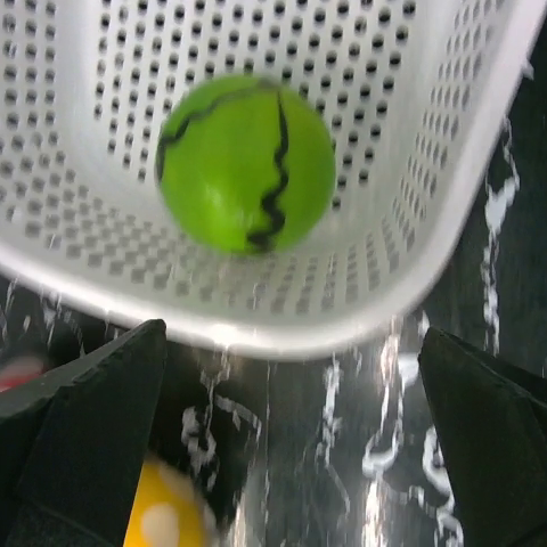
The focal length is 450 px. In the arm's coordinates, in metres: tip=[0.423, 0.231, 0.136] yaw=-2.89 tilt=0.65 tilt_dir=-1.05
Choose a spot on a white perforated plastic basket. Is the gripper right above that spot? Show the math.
White perforated plastic basket: at (52, 94)
Where the gripper would land: (316, 290)
Offset right in the image ≈ -0.155 m
Offset up in the image ≈ 0.097 m
Image right, in the arm's axes = (cos(yaw), sin(yaw)) = (cos(-2.89), sin(-2.89)) = (-0.969, -0.249)
Image up, in the arm's axes = (-sin(yaw), cos(yaw)) = (0.249, -0.969)
Move = offset right * image right + offset up * image up = -0.155 * (-0.969, -0.249) + 0.097 * (0.249, -0.969) = (0.174, -0.055) m
Goal = tip + move = (0.423, 0.231) + (0.174, -0.055) = (0.597, 0.176) m
Length of the move = sqrt(0.174^2 + (-0.055)^2) = 0.182 m
Lined up (within 0.02 m)? 0.182 >= 0.02, so no
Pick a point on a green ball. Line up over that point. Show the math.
Green ball: at (245, 162)
Where the gripper would land: (316, 290)
Offset right in the image ≈ -0.024 m
Offset up in the image ≈ 0.057 m
Image right, in the arm's axes = (cos(yaw), sin(yaw)) = (cos(-2.89), sin(-2.89)) = (-0.969, -0.249)
Image up, in the arm's axes = (-sin(yaw), cos(yaw)) = (0.249, -0.969)
Move = offset right * image right + offset up * image up = -0.024 * (-0.969, -0.249) + 0.057 * (0.249, -0.969) = (0.037, -0.049) m
Goal = tip + move = (0.423, 0.231) + (0.037, -0.049) = (0.460, 0.182) m
Length of the move = sqrt(0.037^2 + (-0.049)^2) = 0.061 m
Already lined up (within 0.02 m)? 0.061 >= 0.02, so no
